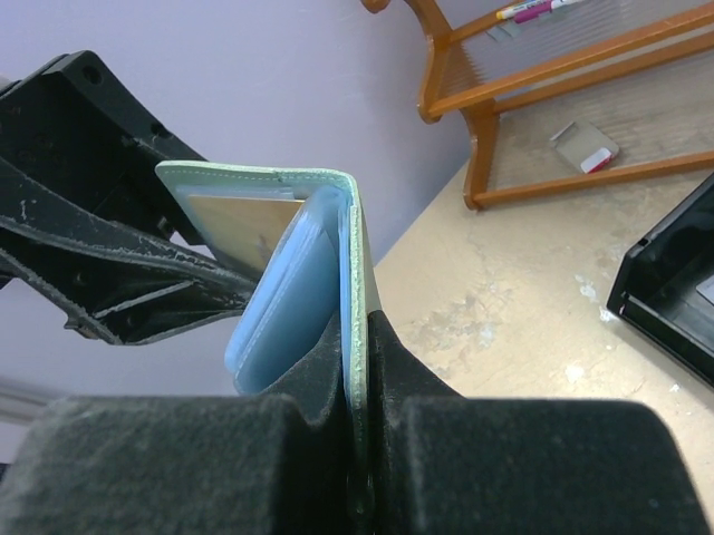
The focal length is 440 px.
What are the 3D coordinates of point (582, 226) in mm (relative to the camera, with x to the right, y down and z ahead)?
(254, -54, 506)

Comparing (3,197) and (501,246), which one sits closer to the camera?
(3,197)

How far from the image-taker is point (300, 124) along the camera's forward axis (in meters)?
0.58

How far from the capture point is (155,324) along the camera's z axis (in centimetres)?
19.8

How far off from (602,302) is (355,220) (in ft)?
1.38

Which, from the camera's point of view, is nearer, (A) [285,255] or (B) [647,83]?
(A) [285,255]

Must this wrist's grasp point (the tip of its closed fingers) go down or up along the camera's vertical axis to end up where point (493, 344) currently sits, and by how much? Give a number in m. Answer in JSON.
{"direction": "down", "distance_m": 0.068}

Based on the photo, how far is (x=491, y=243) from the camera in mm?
578

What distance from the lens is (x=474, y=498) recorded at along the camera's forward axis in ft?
0.10

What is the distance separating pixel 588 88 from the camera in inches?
23.17

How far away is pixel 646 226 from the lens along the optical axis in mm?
460

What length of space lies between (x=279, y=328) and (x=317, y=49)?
1.727ft

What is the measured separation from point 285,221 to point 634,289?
375mm

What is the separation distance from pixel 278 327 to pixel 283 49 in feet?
1.68

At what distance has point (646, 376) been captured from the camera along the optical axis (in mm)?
398

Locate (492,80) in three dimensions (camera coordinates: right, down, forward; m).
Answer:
(0.147, -0.221, 0.499)

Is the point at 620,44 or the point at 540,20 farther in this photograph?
the point at 540,20

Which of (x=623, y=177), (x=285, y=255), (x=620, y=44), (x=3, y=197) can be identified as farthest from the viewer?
(x=623, y=177)

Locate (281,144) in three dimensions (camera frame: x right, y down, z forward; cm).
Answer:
(-11.0, -17.2, 58.3)

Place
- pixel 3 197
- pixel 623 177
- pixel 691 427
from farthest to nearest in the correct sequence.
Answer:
1. pixel 623 177
2. pixel 691 427
3. pixel 3 197

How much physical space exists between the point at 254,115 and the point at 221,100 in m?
0.04

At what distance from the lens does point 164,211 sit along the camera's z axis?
0.725 feet

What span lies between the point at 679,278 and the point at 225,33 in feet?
1.78

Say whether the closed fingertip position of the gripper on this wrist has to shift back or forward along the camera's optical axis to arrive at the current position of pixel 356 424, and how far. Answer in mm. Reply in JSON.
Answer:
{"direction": "back", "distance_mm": 65}

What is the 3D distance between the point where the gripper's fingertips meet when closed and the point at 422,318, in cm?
45.6

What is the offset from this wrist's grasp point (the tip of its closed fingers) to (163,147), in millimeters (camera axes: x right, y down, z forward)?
(-89, -72, 46)

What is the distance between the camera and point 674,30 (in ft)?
1.20
